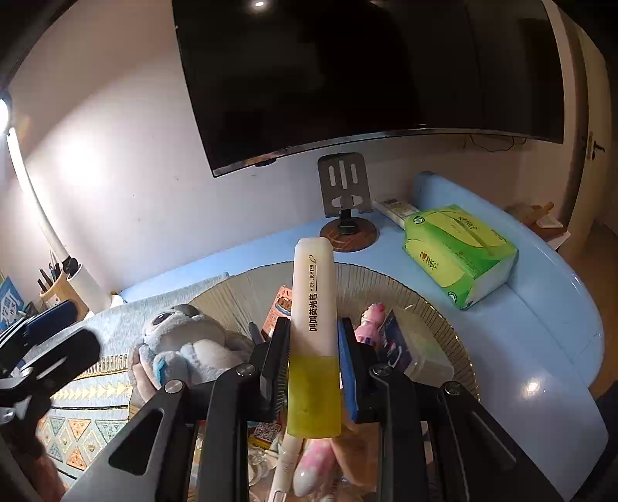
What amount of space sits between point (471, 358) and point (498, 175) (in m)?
0.54

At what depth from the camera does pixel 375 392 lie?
0.233ft

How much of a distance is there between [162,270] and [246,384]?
0.41 meters

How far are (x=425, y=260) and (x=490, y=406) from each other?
0.18 metres

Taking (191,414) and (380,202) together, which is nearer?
(191,414)

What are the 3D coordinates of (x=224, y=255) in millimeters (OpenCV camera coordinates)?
(-154, -15, 388)

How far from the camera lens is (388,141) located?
355 mm

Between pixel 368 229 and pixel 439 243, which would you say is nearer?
pixel 439 243

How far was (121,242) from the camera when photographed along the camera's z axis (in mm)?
323

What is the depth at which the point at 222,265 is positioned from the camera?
0.37 metres

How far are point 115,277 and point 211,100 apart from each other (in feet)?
1.26

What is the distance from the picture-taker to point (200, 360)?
125 millimetres

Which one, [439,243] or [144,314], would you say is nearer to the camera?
[439,243]

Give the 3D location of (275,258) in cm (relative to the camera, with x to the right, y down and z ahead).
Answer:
(-5.8, -0.7, 35.4)

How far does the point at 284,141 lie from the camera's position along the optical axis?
232mm

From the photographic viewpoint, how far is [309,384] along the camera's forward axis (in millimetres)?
96

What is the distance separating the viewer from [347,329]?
0.11 metres

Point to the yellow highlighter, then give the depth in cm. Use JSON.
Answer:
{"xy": [312, 309], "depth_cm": 11.6}
